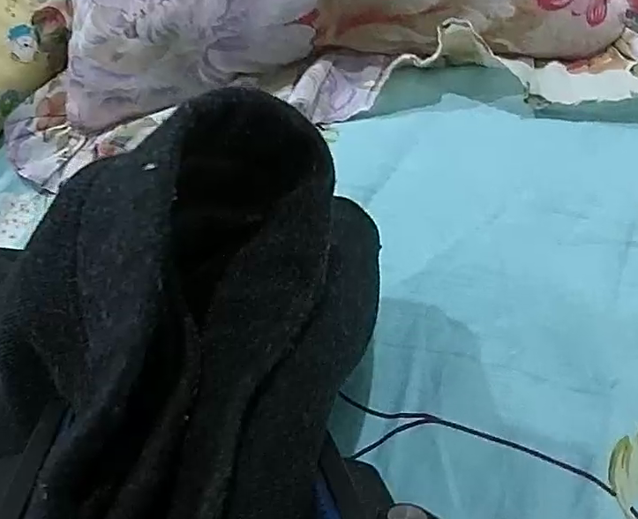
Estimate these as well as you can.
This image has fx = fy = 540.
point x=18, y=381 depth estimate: 106 mm
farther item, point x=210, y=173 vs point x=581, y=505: Point x=581, y=505
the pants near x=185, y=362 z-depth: 90 mm
